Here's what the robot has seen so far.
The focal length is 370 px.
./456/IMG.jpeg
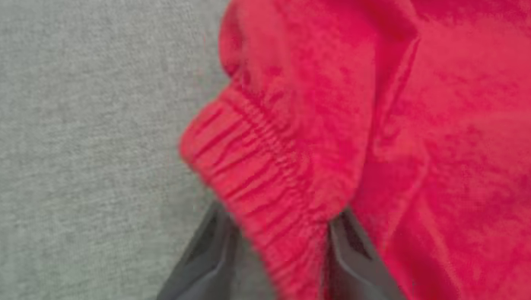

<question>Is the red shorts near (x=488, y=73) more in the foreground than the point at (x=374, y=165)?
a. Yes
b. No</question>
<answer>b. No</answer>
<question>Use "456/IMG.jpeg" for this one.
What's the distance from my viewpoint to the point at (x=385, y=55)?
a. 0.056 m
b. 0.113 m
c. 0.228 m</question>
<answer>b. 0.113 m</answer>
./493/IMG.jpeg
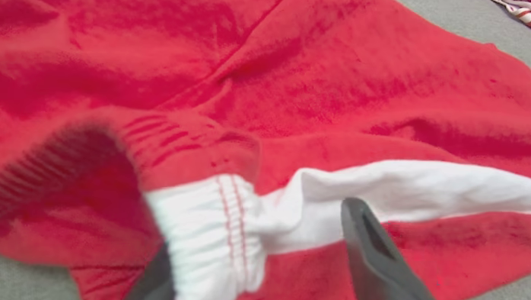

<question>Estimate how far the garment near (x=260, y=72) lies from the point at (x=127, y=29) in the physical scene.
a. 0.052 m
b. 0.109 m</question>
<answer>a. 0.052 m</answer>
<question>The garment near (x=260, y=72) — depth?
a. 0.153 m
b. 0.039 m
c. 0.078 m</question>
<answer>a. 0.153 m</answer>
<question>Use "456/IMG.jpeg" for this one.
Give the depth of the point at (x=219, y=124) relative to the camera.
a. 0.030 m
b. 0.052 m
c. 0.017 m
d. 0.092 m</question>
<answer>d. 0.092 m</answer>
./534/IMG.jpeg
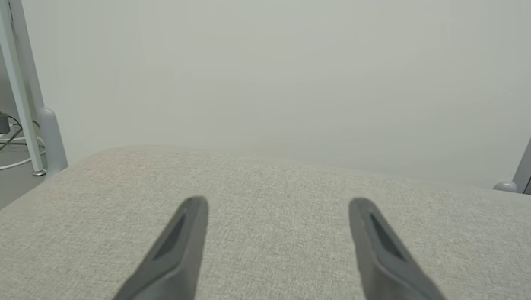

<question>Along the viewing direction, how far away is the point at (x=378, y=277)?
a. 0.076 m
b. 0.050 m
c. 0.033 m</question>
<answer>a. 0.076 m</answer>
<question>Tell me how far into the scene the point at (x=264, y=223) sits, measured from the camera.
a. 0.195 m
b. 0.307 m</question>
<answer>b. 0.307 m</answer>
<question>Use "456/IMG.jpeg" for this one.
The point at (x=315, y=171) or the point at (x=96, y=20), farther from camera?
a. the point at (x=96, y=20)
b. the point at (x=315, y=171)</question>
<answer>a. the point at (x=96, y=20)</answer>
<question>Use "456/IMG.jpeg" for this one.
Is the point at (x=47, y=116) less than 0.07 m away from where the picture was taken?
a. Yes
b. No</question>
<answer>b. No</answer>
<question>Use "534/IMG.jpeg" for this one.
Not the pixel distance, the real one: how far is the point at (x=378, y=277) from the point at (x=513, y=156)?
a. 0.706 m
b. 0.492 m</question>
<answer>a. 0.706 m</answer>
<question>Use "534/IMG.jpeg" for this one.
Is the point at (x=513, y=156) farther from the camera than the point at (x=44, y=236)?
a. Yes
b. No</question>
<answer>a. Yes</answer>
